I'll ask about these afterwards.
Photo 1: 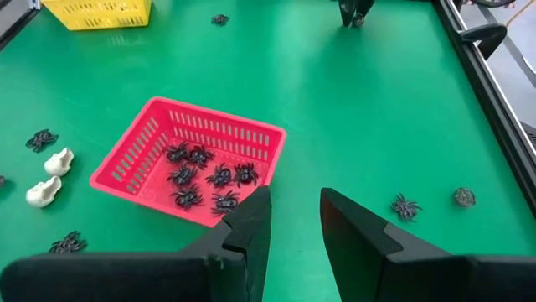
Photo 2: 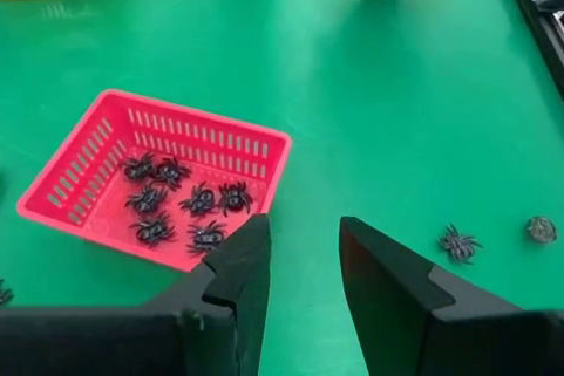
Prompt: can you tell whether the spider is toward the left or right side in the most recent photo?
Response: Right.

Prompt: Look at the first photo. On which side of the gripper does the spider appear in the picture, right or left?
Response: Right.

